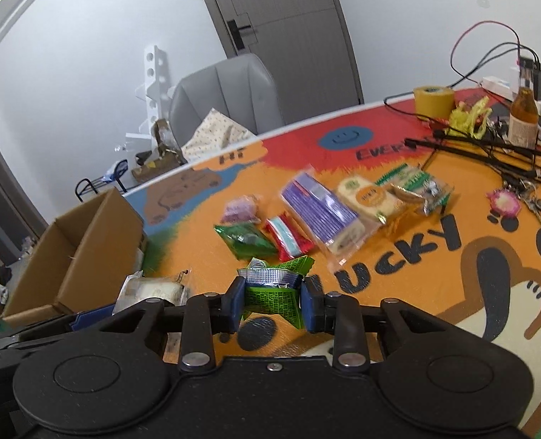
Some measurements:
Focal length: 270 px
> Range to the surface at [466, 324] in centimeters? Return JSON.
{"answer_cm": 15.2}
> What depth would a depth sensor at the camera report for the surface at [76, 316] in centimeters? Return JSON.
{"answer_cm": 14.7}
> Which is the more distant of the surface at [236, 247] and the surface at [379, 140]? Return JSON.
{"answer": "surface at [379, 140]"}
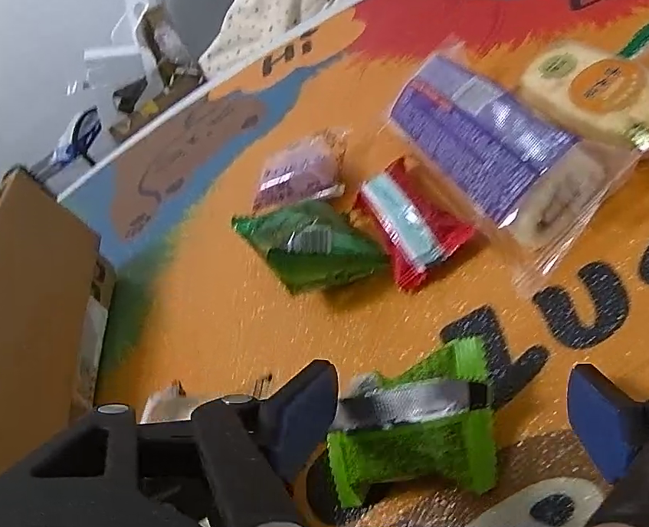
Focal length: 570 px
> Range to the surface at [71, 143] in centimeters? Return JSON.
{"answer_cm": 184.2}
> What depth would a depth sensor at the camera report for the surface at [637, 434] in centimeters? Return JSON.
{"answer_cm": 8.4}
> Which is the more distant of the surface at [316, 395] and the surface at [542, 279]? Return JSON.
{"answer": "surface at [542, 279]"}
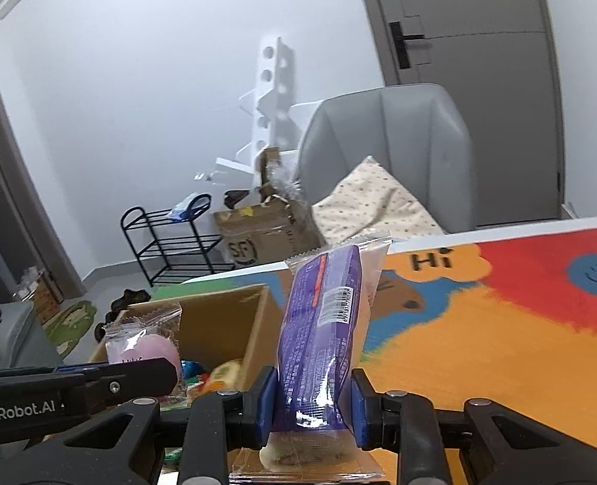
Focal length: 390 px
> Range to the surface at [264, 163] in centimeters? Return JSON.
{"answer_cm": 181.9}
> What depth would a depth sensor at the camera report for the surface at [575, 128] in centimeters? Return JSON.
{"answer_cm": 142.2}
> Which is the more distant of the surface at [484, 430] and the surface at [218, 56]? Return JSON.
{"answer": "surface at [218, 56]"}
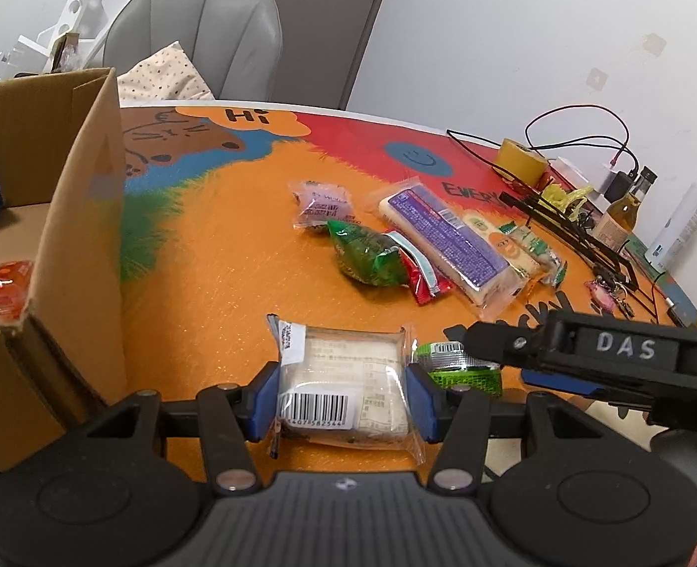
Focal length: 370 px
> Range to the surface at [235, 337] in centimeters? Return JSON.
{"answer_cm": 19.0}
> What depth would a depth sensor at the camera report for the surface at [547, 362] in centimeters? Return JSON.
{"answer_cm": 10.4}
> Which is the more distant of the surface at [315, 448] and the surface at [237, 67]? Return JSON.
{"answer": "surface at [237, 67]"}
